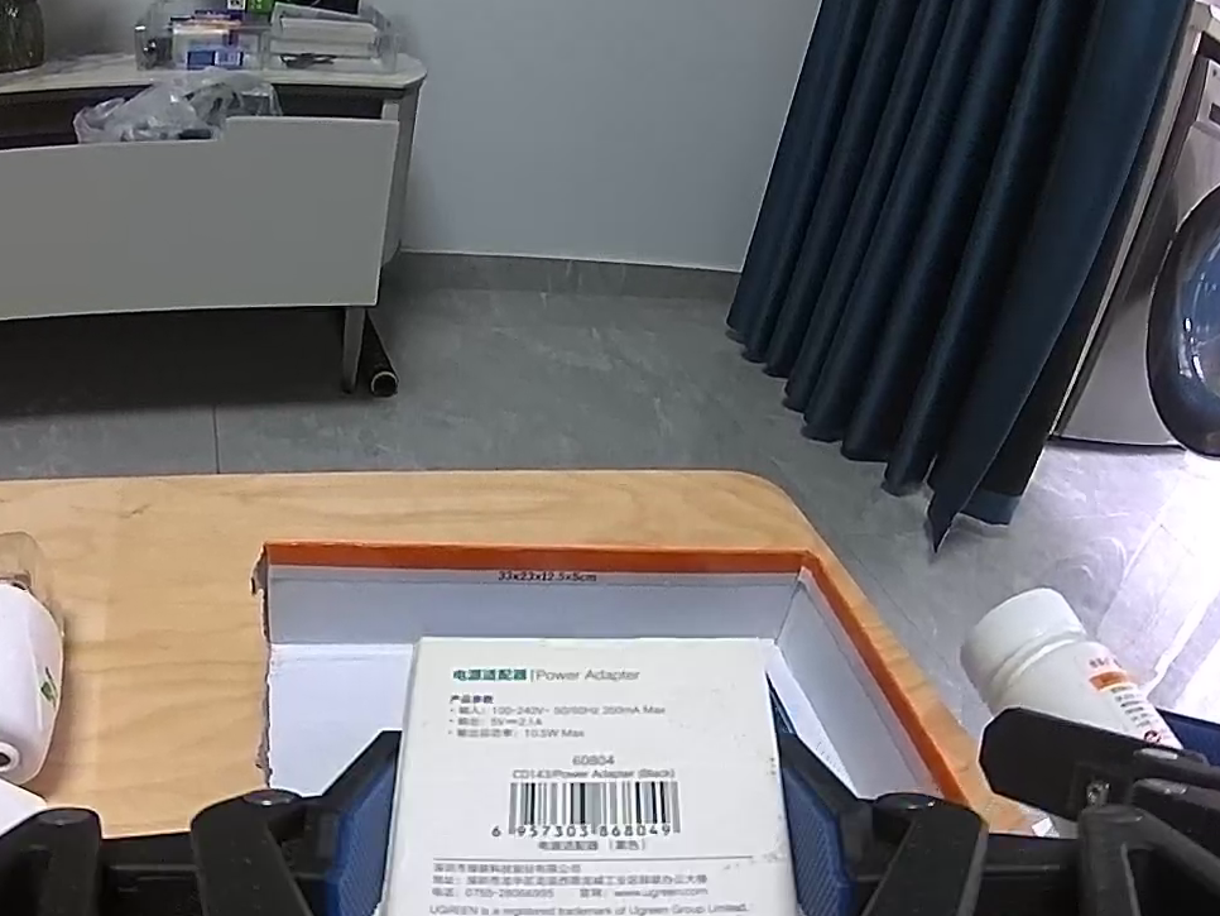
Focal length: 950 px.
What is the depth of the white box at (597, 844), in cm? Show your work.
Real size ≈ 5.4 cm
Opposite edges: (391, 844), (789, 845)
Size in the image = sqrt((789 - 391)^2 + (845 - 844)^2) = 398 px
Distance = focal length * real size / size in the image = 950 * 5.4 / 398 = 12.9 cm
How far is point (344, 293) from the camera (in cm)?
108.9
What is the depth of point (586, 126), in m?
1.529
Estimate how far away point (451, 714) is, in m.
0.141
